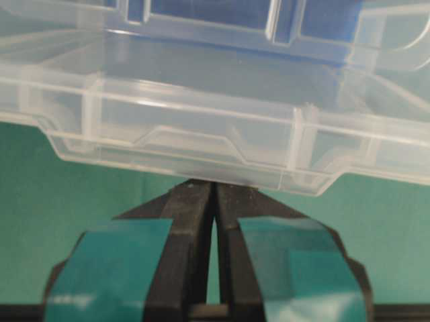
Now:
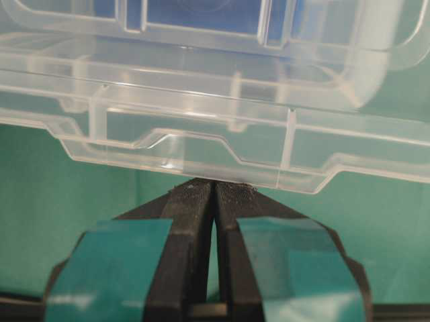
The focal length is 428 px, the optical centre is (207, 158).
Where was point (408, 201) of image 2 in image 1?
out of view
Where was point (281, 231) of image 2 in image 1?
on the gripper
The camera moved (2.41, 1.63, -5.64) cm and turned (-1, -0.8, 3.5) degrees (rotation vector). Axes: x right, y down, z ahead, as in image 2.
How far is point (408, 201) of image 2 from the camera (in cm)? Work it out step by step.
Match in image 1: out of view, so can't triangulate
Depth by eye ≈ 36.2 cm
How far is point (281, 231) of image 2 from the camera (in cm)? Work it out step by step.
Match in image 1: it moves with the camera, so can't triangulate
Depth by eye ≈ 8.6 cm
